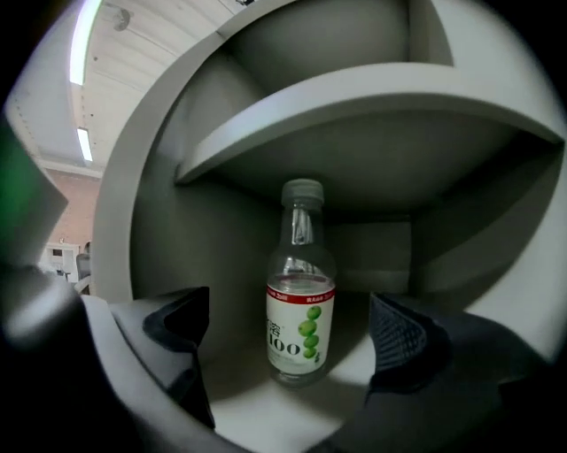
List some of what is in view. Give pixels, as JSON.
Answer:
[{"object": "shelf", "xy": [354, 116]}, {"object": "open locker", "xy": [159, 221]}, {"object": "clear bottle", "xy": [301, 284]}]

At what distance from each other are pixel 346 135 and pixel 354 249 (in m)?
0.314

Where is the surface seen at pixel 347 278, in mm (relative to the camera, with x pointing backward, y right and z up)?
(-330, 164, -138)

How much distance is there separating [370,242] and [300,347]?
11.77 inches

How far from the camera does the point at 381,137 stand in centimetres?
6.6

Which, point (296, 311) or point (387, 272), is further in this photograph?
point (387, 272)

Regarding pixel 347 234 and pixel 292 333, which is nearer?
pixel 292 333

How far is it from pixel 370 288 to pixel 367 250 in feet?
0.333

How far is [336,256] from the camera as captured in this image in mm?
350

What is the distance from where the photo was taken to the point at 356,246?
324mm

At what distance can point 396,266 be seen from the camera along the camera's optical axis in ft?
0.880

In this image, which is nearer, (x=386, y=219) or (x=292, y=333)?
(x=292, y=333)

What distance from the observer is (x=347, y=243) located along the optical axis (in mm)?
337

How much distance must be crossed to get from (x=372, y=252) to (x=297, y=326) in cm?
29.3

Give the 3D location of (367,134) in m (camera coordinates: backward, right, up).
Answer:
(-0.066, 0.050, 0.058)

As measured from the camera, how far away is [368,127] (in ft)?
0.198

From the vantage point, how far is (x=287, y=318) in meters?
0.100

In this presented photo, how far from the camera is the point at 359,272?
31.5 cm
